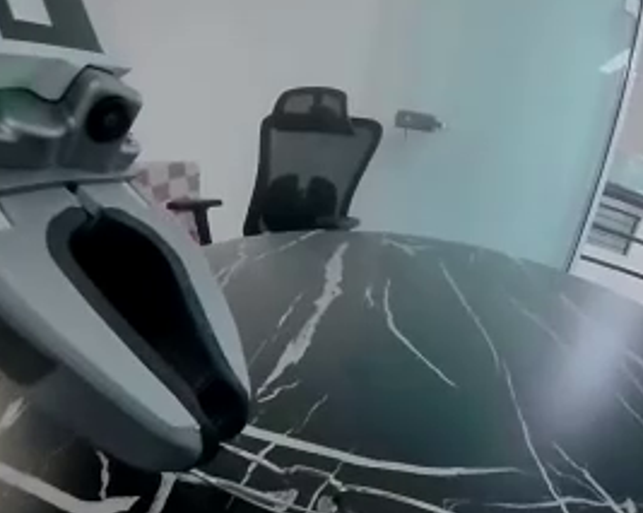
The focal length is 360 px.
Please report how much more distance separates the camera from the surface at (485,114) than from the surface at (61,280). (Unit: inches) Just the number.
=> 56.5
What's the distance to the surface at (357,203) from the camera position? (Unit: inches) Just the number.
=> 71.7
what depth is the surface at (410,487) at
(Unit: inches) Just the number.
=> 5.5
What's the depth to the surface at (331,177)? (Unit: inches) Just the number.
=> 60.9
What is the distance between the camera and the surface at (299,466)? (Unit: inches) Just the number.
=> 6.1
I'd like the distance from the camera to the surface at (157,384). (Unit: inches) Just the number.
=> 3.9
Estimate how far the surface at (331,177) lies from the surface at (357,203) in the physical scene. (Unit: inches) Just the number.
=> 12.3
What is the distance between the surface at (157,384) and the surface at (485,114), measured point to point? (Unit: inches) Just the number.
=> 68.6
